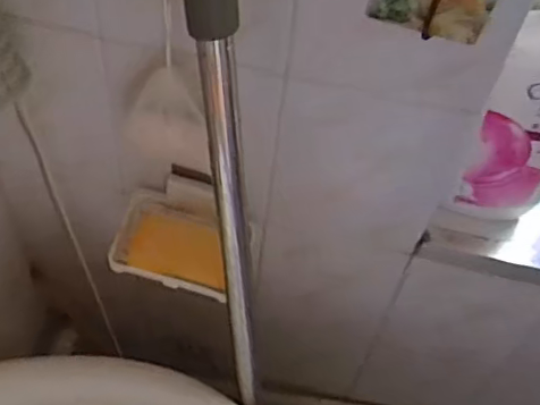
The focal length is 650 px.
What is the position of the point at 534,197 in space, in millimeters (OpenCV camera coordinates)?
(254, -6, 633)

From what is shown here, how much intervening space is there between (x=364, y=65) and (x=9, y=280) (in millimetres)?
539

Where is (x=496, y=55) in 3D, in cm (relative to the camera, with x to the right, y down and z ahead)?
(15.6, -10.3, 45.1)

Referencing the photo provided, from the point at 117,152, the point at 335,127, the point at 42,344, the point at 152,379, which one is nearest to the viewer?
the point at 335,127

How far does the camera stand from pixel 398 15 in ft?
1.443

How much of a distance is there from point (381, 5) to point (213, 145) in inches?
5.96

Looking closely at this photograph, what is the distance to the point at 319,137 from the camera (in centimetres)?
54.5

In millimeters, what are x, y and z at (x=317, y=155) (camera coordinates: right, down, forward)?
(40, -41, 561)

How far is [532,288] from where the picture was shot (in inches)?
26.69

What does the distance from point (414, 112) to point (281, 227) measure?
210 mm

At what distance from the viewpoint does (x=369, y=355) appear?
87.1 centimetres

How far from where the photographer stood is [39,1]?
1.633 feet

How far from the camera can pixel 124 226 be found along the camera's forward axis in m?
0.639

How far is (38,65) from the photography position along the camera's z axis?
0.541m

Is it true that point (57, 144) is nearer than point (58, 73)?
No

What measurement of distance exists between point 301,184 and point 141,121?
15.6 cm

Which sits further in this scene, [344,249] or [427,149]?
[344,249]

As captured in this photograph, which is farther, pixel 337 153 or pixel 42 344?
pixel 42 344

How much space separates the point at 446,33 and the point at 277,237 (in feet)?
1.027

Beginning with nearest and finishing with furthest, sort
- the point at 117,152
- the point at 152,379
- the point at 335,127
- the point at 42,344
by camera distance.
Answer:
1. the point at 335,127
2. the point at 117,152
3. the point at 152,379
4. the point at 42,344

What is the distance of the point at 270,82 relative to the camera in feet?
1.694

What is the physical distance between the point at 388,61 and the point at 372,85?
26 millimetres

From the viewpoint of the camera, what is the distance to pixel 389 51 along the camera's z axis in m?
0.466
